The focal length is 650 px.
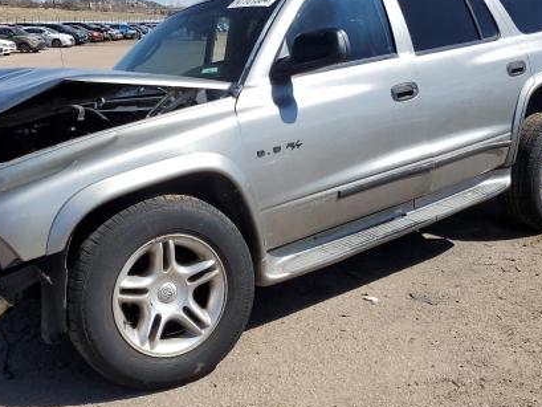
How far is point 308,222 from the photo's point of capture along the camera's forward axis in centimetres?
346

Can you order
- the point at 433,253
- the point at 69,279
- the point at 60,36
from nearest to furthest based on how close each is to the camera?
the point at 69,279, the point at 433,253, the point at 60,36

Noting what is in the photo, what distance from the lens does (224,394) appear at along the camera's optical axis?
303 cm

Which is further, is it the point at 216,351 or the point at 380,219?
the point at 380,219

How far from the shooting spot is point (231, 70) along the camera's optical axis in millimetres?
3453

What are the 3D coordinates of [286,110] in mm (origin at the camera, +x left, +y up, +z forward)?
(-80, 470, 3296)

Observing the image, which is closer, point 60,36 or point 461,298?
point 461,298

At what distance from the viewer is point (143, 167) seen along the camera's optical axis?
2867 mm

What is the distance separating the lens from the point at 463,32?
420cm

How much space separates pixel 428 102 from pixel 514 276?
4.08ft

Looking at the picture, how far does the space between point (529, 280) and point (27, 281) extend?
2952mm

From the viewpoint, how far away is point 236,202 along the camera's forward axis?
10.7 feet

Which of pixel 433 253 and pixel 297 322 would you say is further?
pixel 433 253

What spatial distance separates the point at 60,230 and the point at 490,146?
2.88m

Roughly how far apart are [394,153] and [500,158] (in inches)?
42.3

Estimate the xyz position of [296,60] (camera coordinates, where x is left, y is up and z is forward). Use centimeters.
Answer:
(-13, 72, 328)

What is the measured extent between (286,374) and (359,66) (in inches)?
66.3

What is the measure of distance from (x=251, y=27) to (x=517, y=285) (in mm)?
2216

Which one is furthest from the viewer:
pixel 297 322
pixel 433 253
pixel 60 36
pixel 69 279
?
pixel 60 36

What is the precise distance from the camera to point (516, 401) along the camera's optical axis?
289 centimetres

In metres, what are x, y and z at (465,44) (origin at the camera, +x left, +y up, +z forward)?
(-1.23, 1.01, 4.16)

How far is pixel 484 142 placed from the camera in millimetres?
4268

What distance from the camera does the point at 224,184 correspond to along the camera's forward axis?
319cm
